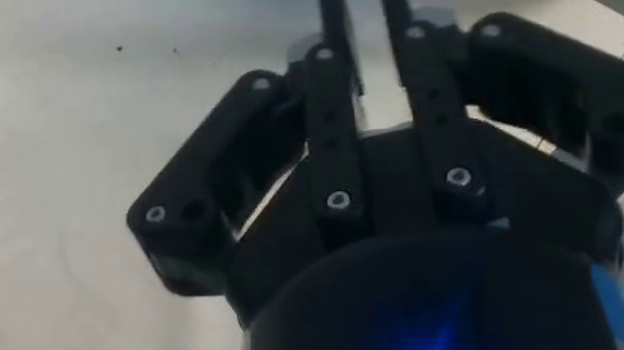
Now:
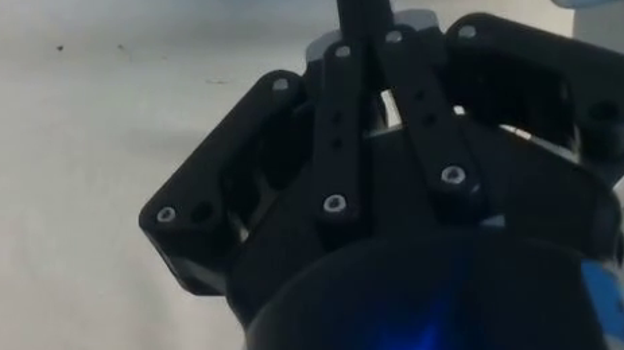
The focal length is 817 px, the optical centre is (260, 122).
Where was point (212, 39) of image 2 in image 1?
[260, 49]
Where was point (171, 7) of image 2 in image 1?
[226, 15]
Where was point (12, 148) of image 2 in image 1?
[63, 144]
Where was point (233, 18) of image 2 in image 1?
[282, 29]
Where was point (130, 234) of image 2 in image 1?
hidden
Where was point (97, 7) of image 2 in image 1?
[157, 10]
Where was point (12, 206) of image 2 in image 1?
[56, 202]
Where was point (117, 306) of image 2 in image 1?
[144, 307]
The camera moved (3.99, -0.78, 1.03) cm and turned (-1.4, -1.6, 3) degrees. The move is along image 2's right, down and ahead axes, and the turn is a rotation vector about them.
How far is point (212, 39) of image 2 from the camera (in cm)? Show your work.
In image 1: (260, 49)
Lens distortion: small
Corrected for the turn = (260, 49) rotated by (1.4, 1.6, -3) degrees = (278, 28)
Parallax in x = 278 - 212 = 66 px
Pixels from centre = 278 - 260 = 18 px
Depth = (focal length * move right - pixels from centre * move ahead) / parallax = (817 * 3.99 - 18 * 1.03) / 66 = (3259.83 - 18.54) / 66 = 3241.29 / 66 = 49.1 cm
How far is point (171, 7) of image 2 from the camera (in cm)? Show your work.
In image 1: (226, 15)
Lens distortion: small
Corrected for the turn = (226, 15) rotated by (1.4, 1.6, -3) degrees = (243, -4)
Parallax in x = 243 - 171 = 72 px
Pixels from centre = 243 - 260 = -17 px
Depth = (focal length * move right - pixels from centre * move ahead) / parallax = (817 * 3.99 - (-17) * 1.03) / 72 = (3259.83 - (-17.51)) / 72 = 3277.34 / 72 = 45.5 cm
